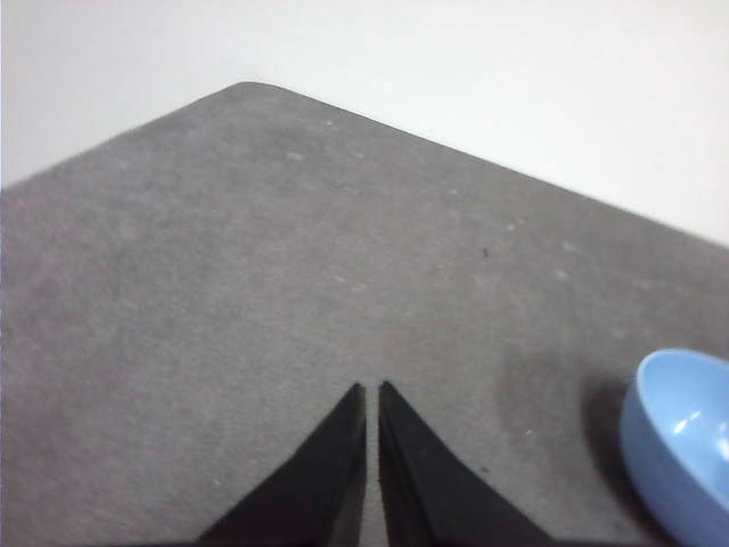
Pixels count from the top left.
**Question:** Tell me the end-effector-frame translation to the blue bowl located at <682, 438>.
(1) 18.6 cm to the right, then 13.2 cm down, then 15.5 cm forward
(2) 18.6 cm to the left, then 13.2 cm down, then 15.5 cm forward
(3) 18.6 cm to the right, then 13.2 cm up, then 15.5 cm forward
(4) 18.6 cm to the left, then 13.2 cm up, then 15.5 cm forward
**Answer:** 1

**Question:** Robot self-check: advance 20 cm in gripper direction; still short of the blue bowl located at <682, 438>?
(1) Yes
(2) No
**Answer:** 2

